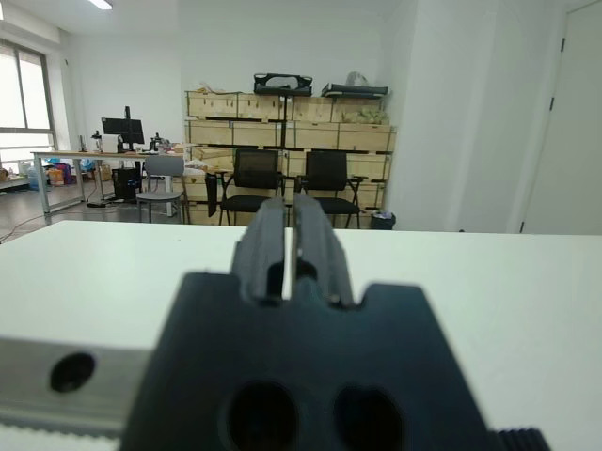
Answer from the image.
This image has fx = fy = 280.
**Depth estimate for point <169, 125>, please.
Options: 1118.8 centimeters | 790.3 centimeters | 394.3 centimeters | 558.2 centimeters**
394.3 centimeters

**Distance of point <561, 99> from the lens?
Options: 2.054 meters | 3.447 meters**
2.054 meters

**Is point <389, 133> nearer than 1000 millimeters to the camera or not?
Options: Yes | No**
No

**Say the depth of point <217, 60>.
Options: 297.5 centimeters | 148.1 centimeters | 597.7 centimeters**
297.5 centimeters

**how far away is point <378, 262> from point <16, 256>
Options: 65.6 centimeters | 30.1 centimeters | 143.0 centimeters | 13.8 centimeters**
65.6 centimeters

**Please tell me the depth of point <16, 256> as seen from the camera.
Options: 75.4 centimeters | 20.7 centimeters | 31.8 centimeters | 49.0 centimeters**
49.0 centimeters

